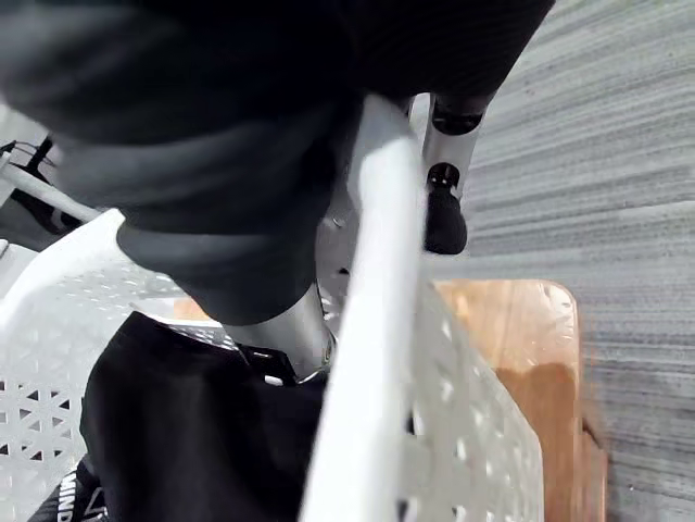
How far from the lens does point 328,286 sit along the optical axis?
0.117 m

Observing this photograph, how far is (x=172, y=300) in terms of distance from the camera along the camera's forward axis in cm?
19.8

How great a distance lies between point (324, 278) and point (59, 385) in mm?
256

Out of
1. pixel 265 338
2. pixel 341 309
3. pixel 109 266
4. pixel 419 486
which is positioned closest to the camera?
pixel 419 486

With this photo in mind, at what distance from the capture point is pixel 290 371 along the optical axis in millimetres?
106

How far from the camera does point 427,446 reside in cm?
9.0

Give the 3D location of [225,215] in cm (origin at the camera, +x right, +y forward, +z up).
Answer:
(-1.9, 5.4, 0.9)

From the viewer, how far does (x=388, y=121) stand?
62 millimetres

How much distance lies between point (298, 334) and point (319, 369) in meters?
0.026

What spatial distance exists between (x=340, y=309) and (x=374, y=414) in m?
0.056

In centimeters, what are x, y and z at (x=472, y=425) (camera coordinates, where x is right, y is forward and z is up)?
(3.9, 9.4, -4.4)

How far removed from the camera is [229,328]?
0.084 m

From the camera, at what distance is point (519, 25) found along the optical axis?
6.6cm

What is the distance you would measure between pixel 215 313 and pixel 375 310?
3.8cm

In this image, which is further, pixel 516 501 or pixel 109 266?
pixel 109 266

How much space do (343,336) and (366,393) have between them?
0.014 meters

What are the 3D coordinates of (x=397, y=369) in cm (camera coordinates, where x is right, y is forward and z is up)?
(1.5, 8.0, -2.4)

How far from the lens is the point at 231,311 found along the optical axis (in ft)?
0.245

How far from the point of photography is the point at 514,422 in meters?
0.123

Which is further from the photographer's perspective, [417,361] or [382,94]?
[417,361]

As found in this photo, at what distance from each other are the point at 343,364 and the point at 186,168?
54 mm

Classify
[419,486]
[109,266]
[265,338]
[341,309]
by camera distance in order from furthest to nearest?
[109,266], [341,309], [265,338], [419,486]

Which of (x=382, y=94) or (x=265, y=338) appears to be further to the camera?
(x=265, y=338)
